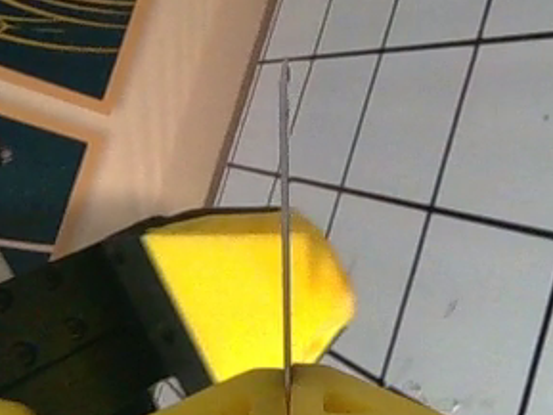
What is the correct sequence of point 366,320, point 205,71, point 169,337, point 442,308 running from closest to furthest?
1. point 169,337
2. point 442,308
3. point 366,320
4. point 205,71

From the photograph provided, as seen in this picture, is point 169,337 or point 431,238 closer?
point 169,337

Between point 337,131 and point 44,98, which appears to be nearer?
point 337,131

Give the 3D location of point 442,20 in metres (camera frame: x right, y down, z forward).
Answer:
(0.104, -0.117, 0.463)

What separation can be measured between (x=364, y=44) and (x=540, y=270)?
246 mm

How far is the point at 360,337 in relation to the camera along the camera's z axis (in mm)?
456

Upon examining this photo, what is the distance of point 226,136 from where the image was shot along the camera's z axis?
2.427ft

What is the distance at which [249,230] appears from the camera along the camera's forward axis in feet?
0.585

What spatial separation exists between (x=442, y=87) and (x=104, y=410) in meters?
0.311

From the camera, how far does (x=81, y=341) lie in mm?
201

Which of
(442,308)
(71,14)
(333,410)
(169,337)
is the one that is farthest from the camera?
(71,14)

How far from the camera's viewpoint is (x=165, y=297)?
0.202 m

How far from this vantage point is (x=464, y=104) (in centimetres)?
42.5

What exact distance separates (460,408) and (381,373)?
6.4 centimetres

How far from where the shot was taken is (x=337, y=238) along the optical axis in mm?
508

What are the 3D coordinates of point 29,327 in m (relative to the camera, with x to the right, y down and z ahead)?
(-0.062, 0.030, 0.193)

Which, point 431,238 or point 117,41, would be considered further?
point 117,41

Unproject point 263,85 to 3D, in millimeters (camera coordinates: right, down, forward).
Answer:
(-12, -112, 680)

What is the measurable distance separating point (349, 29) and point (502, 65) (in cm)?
18.2

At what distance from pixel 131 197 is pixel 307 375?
0.685m

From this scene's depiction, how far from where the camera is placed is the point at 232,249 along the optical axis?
180mm

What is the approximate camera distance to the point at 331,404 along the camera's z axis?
82 millimetres

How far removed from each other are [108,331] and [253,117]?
488mm
